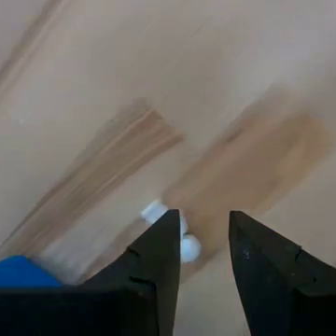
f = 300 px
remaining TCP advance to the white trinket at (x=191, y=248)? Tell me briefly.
3.3 cm in the pointing direction.
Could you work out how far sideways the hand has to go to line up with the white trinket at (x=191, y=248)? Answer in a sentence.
I'd say 0.4 cm to the left.
